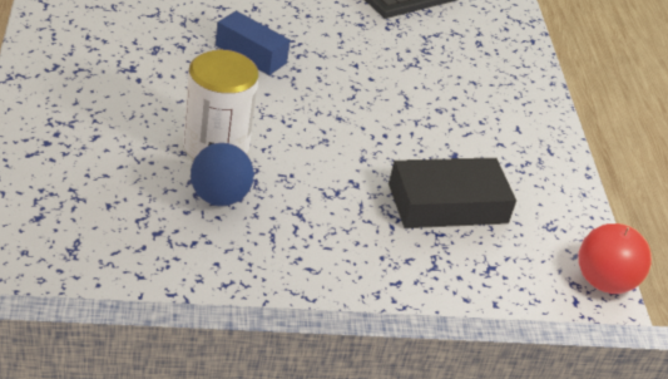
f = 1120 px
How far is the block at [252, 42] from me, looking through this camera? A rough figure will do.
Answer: 1.4 metres
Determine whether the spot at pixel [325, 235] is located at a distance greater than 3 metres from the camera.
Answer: nope
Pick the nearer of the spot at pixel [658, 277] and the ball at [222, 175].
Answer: the ball at [222, 175]
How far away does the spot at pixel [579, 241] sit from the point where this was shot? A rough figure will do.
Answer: 1.2 metres
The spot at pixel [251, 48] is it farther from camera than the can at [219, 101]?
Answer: yep
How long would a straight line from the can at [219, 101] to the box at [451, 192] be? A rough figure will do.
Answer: 0.3 metres
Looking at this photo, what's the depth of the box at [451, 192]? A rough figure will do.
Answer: 1.2 metres
